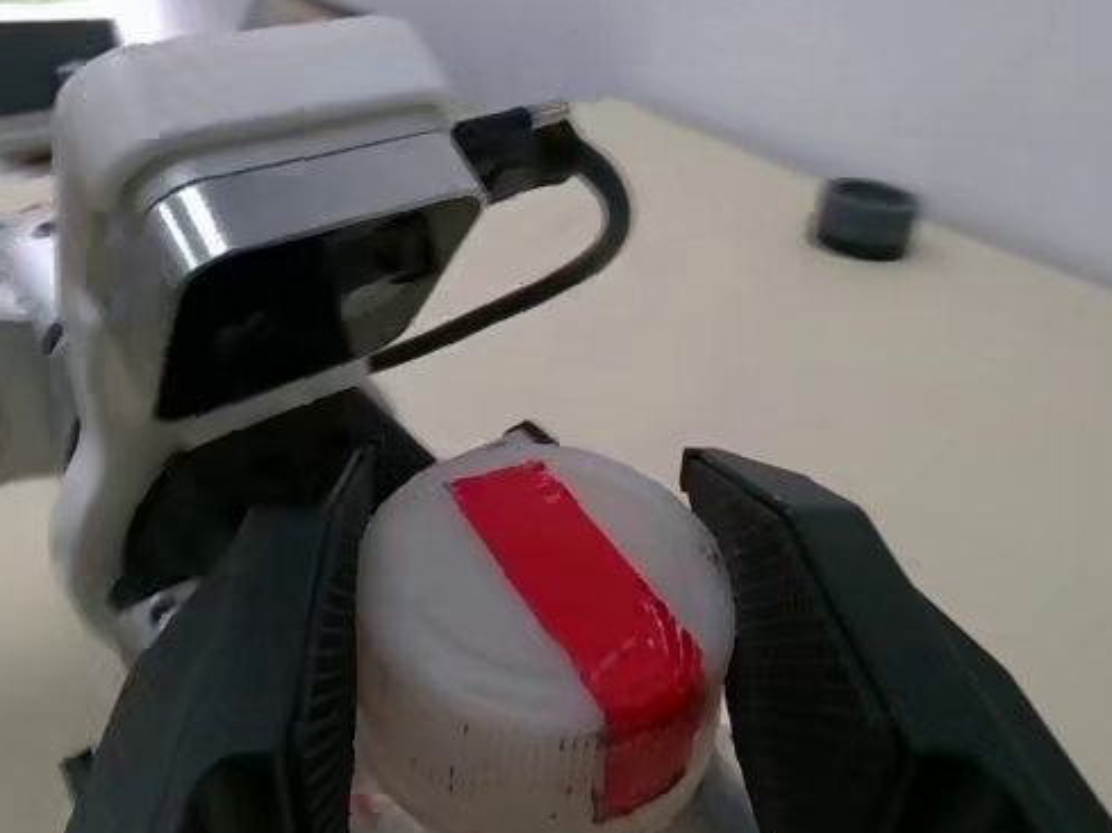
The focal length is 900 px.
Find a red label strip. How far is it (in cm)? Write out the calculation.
Location: (640, 665)
Edge pixels: (526, 462), (672, 783)
Span in the image = √((672 − 526)² + (783 − 462)²) = 353 px
Actual span ≈ 3.3 cm
Distance = focal length × actual span / span in the image = 900 × 3.3 / 353 = 8.4 cm
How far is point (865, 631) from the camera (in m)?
0.066
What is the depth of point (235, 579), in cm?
7.3
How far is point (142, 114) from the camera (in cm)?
10.2
